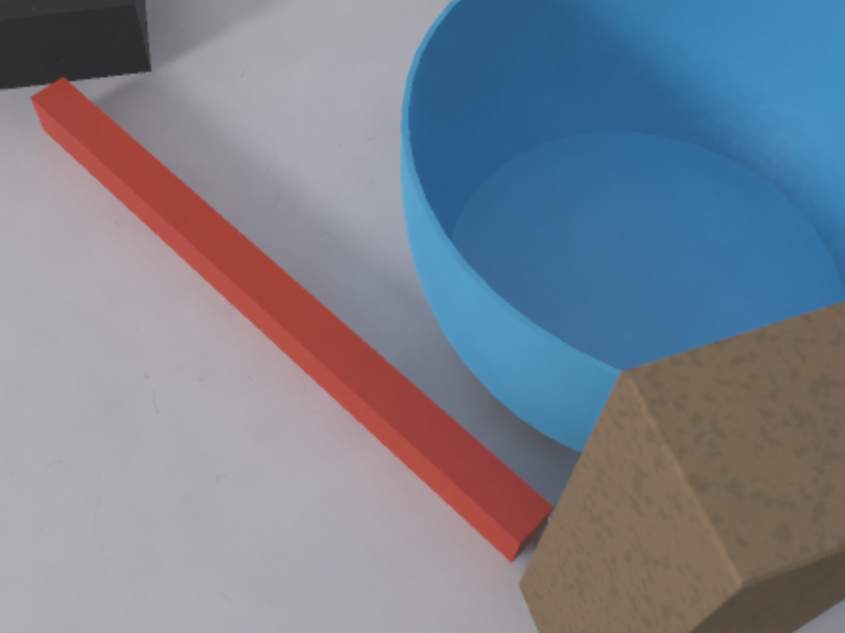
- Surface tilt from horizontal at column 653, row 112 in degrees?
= 63
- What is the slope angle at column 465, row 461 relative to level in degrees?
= 0
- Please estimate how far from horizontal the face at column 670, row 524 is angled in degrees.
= 90
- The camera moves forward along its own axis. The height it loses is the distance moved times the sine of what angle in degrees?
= 59
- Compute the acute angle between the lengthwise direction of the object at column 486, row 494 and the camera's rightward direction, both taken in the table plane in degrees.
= 43
